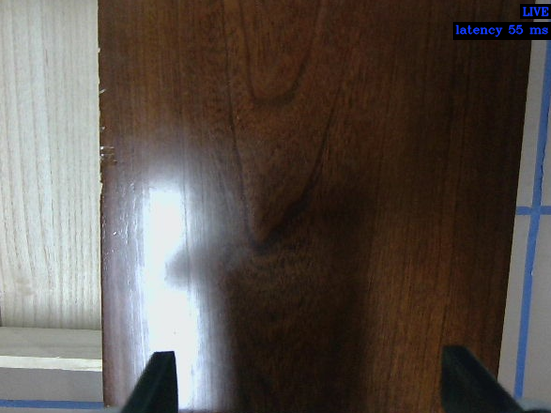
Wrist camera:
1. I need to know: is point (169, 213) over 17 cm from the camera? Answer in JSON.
{"estimate": true}
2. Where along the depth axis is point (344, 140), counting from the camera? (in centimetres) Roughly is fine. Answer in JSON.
{"estimate_cm": 27}
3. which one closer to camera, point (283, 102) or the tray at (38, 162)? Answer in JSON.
{"estimate": "point (283, 102)"}
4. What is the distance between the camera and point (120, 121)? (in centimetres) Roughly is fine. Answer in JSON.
{"estimate_cm": 26}
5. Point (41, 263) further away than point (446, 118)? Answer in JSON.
{"estimate": true}
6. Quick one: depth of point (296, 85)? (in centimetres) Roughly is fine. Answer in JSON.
{"estimate_cm": 26}
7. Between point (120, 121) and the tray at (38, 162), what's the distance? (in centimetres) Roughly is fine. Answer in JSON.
{"estimate_cm": 27}
